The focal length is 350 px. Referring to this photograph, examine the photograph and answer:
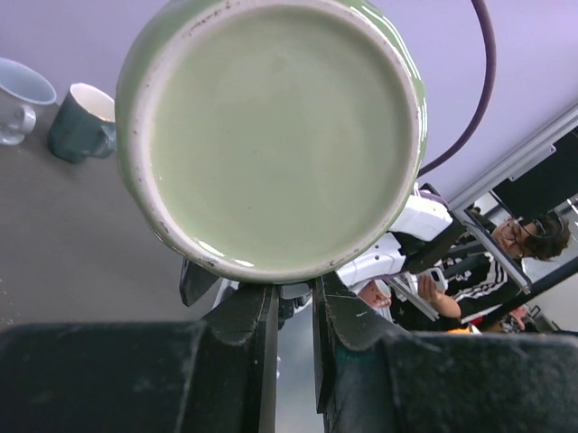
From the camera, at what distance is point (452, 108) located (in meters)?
0.714

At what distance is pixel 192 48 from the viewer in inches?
2.85

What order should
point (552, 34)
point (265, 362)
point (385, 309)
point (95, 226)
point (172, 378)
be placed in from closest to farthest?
point (172, 378), point (265, 362), point (95, 226), point (552, 34), point (385, 309)

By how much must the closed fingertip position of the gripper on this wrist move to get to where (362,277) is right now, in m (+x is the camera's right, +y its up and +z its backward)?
(0.106, -0.074, -0.397)

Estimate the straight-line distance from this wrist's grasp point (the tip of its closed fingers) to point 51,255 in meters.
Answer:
0.446

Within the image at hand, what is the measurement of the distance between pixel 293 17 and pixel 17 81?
1.993ft

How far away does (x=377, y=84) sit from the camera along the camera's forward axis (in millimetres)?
80

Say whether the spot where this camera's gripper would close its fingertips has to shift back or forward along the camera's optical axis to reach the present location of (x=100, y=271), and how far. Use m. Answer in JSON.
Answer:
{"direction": "forward", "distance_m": 0.349}

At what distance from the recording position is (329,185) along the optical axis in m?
0.088

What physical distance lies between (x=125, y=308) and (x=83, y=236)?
0.415 feet

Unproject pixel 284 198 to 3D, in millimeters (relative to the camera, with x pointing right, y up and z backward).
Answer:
(-2, 5, -88)

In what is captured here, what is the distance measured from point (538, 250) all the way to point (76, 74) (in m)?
1.551

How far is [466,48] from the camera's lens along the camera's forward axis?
0.663 metres

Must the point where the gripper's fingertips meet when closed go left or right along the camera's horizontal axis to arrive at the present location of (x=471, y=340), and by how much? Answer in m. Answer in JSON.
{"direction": "right", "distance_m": 0.016}

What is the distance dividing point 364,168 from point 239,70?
0.037 meters

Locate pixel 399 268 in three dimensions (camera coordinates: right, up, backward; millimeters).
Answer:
(170, -82, -566)

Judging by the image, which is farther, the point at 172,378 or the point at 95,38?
the point at 95,38

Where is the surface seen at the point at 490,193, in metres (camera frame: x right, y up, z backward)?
(0.506, 0.061, -0.899)

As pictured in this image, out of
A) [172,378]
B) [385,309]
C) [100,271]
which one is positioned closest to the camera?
[172,378]

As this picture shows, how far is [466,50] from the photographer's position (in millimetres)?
665

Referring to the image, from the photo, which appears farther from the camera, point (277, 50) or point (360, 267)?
point (360, 267)

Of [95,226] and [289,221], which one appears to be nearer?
[289,221]

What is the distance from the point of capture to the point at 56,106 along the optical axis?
0.662 meters

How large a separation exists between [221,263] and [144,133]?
3.7 centimetres

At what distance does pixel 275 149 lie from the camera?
0.082 m

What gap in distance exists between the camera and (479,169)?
772 mm
